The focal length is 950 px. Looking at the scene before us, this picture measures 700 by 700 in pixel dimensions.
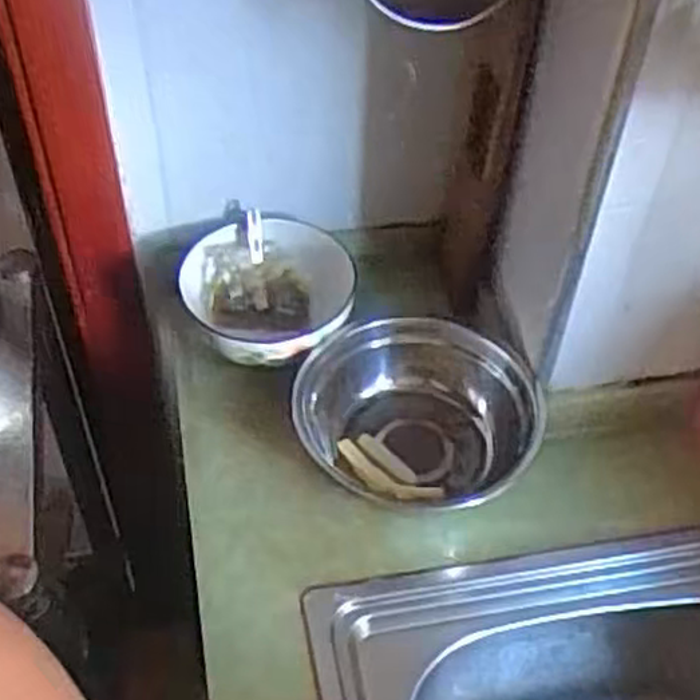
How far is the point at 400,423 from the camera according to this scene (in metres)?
0.823

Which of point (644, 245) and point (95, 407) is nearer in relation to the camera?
point (644, 245)

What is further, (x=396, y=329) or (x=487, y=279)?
(x=487, y=279)

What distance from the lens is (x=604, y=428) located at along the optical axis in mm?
815

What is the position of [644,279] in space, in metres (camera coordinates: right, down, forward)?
(0.226, -0.054, 0.736)

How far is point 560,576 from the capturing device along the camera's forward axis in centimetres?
73.4

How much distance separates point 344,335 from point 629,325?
0.766ft

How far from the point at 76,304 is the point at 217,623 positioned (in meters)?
0.424

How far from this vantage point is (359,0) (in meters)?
0.810

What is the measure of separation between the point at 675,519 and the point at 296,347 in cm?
34.2

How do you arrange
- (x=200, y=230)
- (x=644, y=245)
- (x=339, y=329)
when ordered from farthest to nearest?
1. (x=200, y=230)
2. (x=339, y=329)
3. (x=644, y=245)

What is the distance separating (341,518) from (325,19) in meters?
0.438

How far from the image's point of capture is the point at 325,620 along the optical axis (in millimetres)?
701

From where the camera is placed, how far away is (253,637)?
682 mm

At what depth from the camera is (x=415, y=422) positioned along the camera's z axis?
2.698ft

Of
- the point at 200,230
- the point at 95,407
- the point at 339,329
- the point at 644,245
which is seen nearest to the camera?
the point at 644,245

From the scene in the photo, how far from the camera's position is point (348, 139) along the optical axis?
3.148 feet

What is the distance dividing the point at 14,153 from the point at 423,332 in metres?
0.421

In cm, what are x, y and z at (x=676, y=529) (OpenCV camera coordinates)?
(26.0, 14.3, 75.7)

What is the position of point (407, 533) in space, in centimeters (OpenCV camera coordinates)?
(4.6, 14.6, 75.2)

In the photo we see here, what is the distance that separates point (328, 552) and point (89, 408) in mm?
531

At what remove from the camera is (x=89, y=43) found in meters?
0.789

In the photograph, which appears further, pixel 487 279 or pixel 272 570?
pixel 487 279
